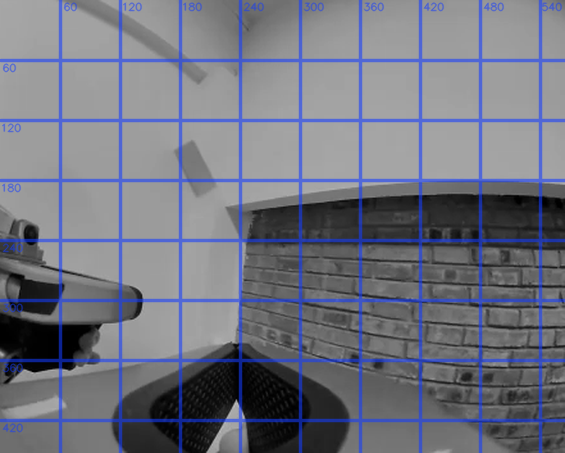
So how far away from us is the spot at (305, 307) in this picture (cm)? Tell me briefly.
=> Maybe 68.7 centimetres.
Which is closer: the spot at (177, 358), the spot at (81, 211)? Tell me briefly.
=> the spot at (81, 211)
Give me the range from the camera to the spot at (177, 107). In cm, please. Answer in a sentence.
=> It's 77.2 centimetres away.
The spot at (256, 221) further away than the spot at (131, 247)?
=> Yes
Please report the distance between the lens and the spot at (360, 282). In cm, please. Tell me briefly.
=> 63.0 centimetres from the camera.
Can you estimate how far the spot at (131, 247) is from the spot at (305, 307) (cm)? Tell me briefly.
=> Around 68.7 centimetres.
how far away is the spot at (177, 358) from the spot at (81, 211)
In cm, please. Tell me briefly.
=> Approximately 61.9 centimetres.
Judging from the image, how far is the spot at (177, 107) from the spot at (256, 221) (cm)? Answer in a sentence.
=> My estimate is 67.8 centimetres.
